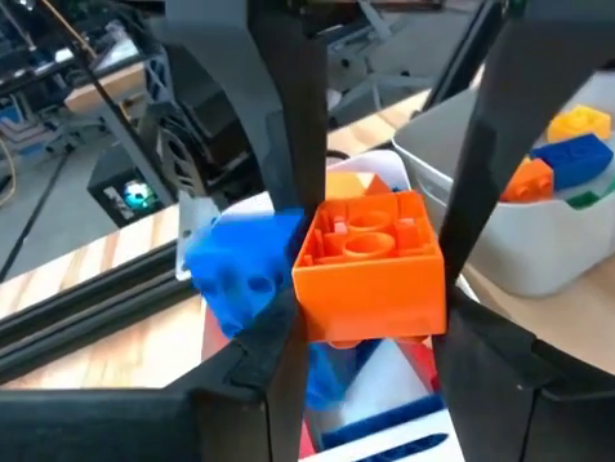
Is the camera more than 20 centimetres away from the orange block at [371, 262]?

nope

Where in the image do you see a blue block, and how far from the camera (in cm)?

[240, 262], 11.1 centimetres

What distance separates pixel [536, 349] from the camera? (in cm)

6.8 centimetres

